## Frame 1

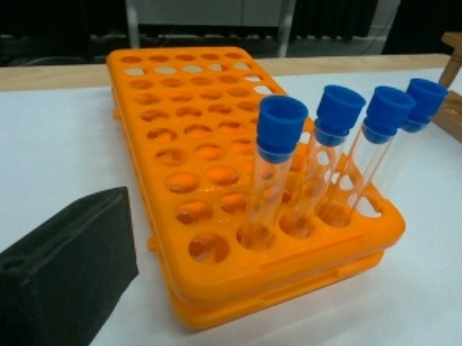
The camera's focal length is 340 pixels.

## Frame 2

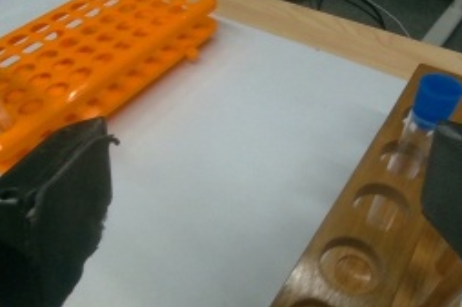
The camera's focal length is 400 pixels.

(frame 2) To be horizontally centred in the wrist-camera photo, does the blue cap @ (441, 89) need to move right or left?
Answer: Left.
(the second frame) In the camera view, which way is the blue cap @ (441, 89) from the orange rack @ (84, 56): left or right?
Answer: Right.
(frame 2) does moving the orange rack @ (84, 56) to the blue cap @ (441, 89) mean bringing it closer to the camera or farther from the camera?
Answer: Closer.
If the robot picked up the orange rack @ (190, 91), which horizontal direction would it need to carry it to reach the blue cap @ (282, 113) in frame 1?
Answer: Right.
